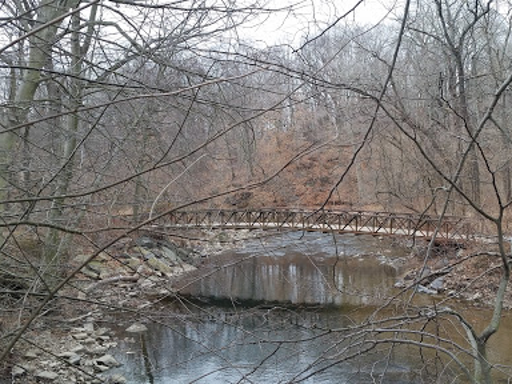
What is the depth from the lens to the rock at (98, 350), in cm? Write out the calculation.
Edges: (86, 350), (108, 348)
Physical size across the line of sight ≈ 38.7 cm
Size in the image = √((108 - 86)² + (350 - 348)²) = 22 px
Focal length ≈ 520 px
Distance from the camera = focal length · physical size / size in the image = 520 · 38.7 / 22 = 914.7 cm
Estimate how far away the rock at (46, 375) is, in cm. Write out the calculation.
Edges: (36, 373), (58, 377)
Physical size across the line of sight ≈ 30.8 cm
Size in the image = √((58 - 36)² + (377 - 373)²) = 22 px
Distance from the camera = focal length · physical size / size in the image = 520 · 30.8 / 22 = 728.0 cm
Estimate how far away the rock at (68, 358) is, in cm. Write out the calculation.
Edges: (58, 354), (80, 361)
Physical size across the line of sight ≈ 37.0 cm
Size in the image = √((80 - 58)² + (361 - 354)²) = 23 px
Distance from the camera = focal length · physical size / size in the image = 520 · 37.0 / 23 = 836.5 cm
